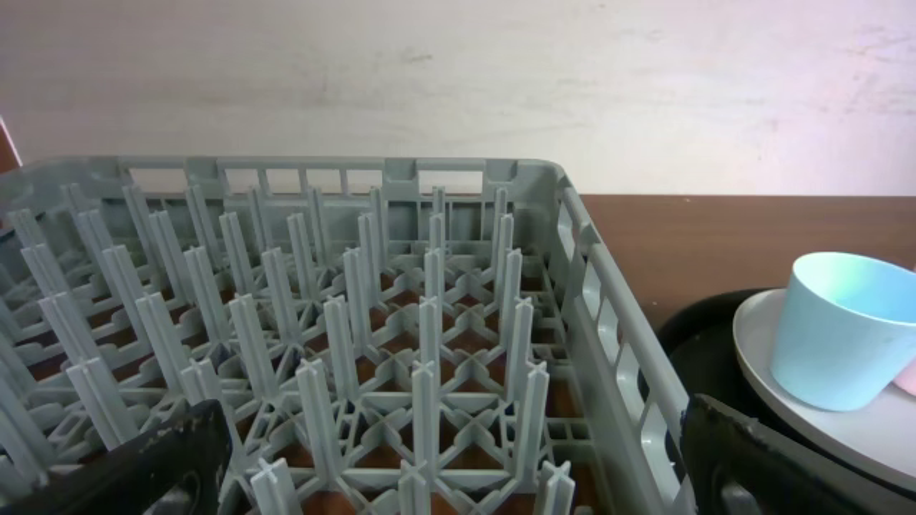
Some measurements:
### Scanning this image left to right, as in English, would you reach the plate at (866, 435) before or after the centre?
after

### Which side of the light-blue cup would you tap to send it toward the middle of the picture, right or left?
right

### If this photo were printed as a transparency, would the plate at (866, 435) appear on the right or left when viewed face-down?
left

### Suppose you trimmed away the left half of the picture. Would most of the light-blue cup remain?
yes

